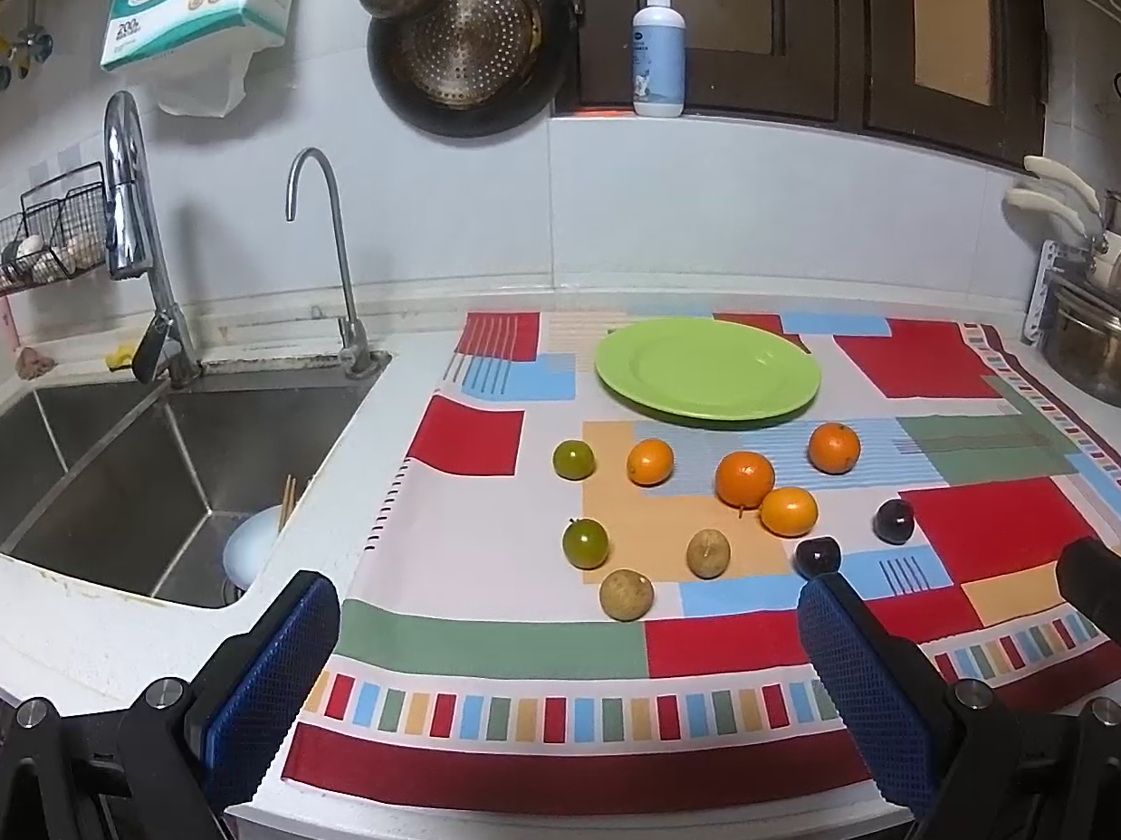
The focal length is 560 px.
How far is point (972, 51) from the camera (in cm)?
51.3
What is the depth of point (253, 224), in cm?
61.2
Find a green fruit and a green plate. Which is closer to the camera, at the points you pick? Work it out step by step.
Green fruit: at (587, 545), depth ~ 31.6 cm
Green plate: at (708, 369), depth ~ 54.3 cm
Comparison: 31.6 < 54.3
Answer: green fruit
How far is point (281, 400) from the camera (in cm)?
59.0
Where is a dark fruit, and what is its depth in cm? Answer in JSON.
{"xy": [894, 524], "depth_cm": 31.8}
